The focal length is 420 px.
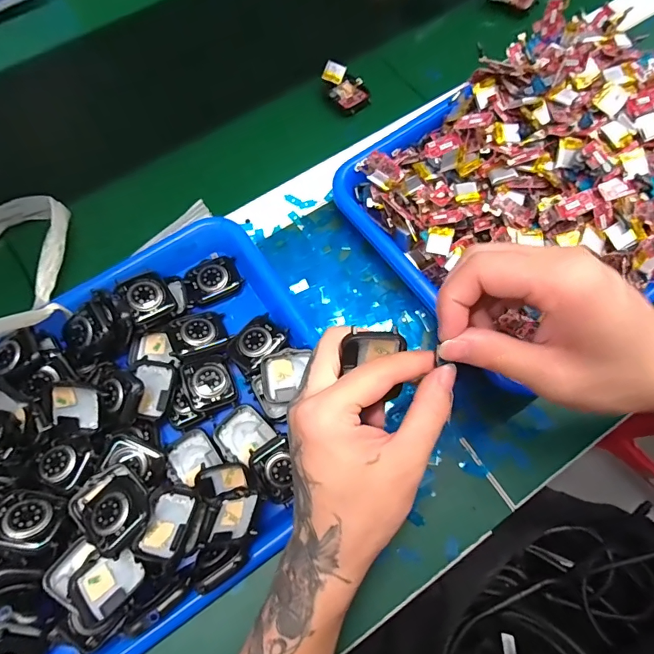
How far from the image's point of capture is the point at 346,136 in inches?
16.90

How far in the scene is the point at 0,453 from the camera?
0.289m

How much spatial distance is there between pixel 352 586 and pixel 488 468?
155 mm

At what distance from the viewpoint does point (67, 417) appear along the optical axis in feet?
1.042

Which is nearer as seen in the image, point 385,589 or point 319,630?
point 319,630

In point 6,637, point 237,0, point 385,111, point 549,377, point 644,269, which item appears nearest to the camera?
point 549,377

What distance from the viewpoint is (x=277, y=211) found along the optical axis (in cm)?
39.3

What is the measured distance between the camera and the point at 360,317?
1.149 feet

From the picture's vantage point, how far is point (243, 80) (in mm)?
1001

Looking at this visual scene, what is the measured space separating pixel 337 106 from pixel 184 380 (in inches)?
12.15

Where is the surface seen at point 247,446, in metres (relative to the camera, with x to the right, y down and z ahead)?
(-0.060, 0.092, 0.320)

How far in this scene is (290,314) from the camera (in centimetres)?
33.4

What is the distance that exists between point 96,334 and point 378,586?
10.67 inches

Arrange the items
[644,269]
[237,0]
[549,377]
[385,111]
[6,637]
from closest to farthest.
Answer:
[549,377], [6,637], [644,269], [385,111], [237,0]

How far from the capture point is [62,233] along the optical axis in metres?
0.378

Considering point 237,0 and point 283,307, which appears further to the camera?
point 237,0

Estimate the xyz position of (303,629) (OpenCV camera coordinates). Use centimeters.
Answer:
(-1.1, 14.9, 20.2)

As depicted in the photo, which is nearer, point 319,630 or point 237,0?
point 319,630

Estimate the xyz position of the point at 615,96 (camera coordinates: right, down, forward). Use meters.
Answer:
(0.219, -0.174, 0.311)

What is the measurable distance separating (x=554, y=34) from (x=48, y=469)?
0.561m

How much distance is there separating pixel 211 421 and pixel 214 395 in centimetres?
2.1

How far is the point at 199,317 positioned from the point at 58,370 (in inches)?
4.19

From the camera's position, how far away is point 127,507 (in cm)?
26.9
